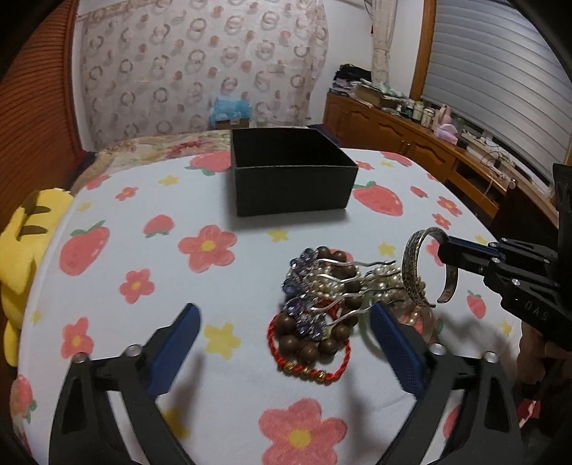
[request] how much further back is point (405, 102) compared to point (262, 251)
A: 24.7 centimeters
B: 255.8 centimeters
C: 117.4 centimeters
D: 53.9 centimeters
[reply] C
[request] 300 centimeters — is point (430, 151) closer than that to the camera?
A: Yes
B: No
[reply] A
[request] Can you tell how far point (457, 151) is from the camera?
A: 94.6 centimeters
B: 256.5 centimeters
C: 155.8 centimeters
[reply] A
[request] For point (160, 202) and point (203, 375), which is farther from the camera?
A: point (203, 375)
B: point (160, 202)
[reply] B
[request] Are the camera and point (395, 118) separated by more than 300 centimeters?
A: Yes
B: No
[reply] B
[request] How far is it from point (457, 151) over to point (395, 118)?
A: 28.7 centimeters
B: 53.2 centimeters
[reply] B
